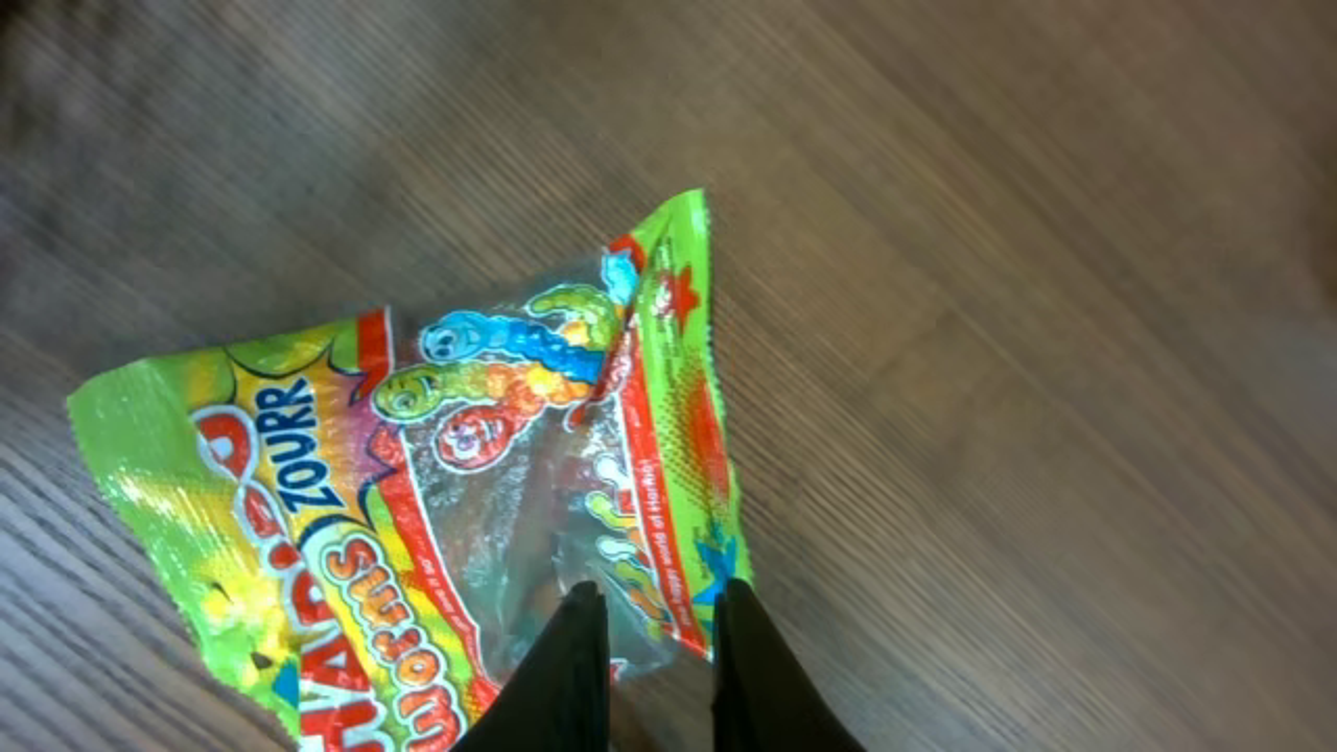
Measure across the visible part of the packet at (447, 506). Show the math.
Physical span ≈ 16.3 cm
Edge pixels: (170, 592), (721, 422)
Span in pixels = √((721 - 170)² + (592 - 422)²) = 577 px
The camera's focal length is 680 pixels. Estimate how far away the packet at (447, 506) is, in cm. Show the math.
Depth = focal length · physical span / span in pixels = 680 · 16.3 / 577 = 19.2 cm
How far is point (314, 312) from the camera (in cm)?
20.2
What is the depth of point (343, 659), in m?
0.191
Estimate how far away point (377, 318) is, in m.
0.200
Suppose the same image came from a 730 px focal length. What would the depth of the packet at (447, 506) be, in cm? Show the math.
Depth = focal length · physical span / span in pixels = 730 · 16.3 / 577 = 20.6 cm
